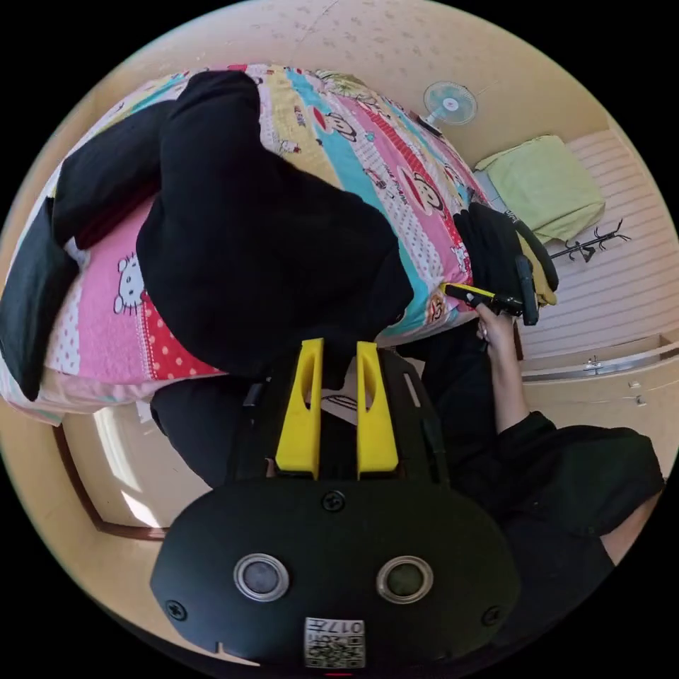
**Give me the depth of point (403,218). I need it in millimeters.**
Estimated at 528 millimeters.

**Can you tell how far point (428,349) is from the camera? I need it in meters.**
0.796 meters.

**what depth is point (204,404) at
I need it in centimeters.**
I'd say 26.3 centimeters.

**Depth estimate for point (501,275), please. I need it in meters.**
Somewhere near 0.602 meters.

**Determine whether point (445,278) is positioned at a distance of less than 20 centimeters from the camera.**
no

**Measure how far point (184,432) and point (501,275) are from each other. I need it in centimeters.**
Best guess: 102.6 centimeters.

